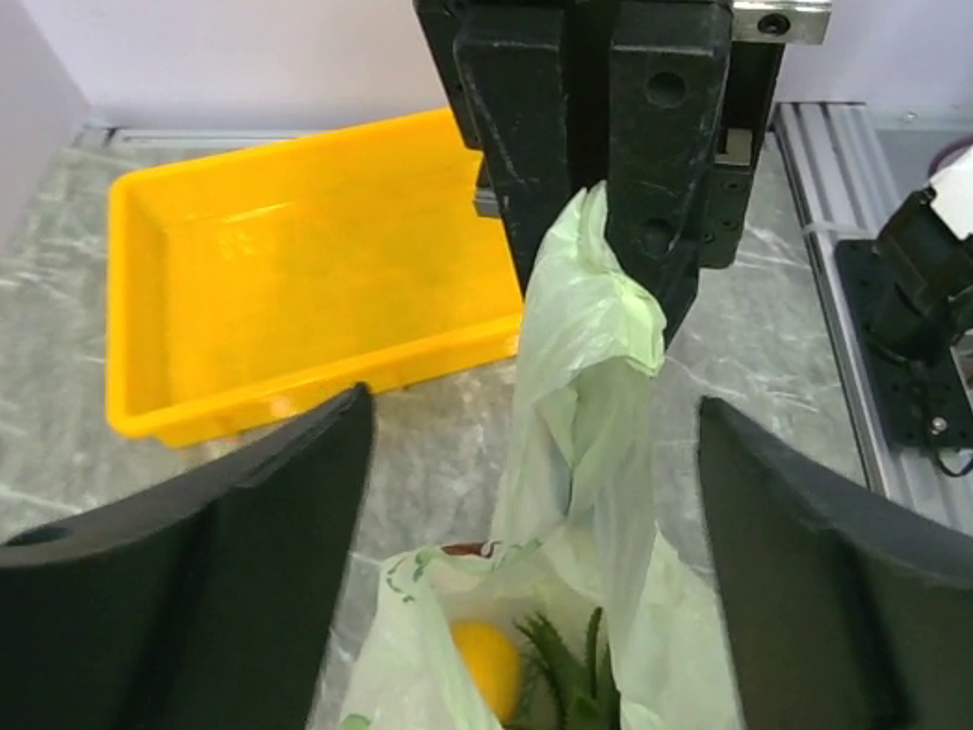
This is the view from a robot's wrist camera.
**Must the jaws be moved left so they line up with the bag at (593, 331)?**
No.

**Teleop check — nudging the hand 50 millimetres forward, would it still be short of the yellow lemon at (489, 662)?**
No.

**How far ahead of your fingertips is the bag at (593, 331), counting only the way the gripper faces?**
Around 16 millimetres.

**I'm aiming for the yellow lemon at (489, 662): left or right from here?**
Left.

